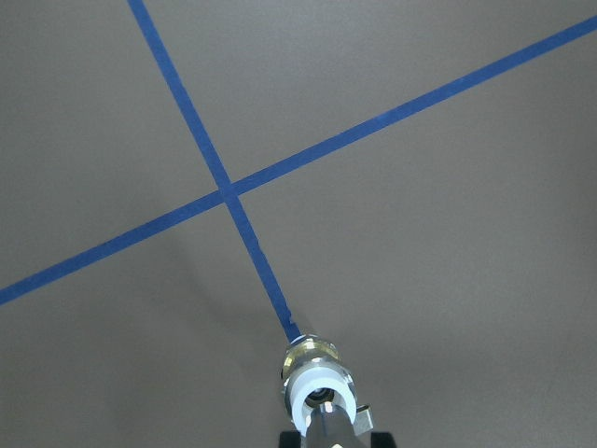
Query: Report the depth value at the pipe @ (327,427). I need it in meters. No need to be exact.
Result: 0.18 m.
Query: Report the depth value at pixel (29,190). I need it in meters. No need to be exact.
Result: 0.30 m.
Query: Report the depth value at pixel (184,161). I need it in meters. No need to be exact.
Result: 0.31 m.
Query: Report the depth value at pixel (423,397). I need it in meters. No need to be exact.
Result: 0.32 m.
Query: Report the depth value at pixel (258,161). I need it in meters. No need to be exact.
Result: 0.31 m.
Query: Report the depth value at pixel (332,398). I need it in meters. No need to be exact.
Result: 0.23 m.
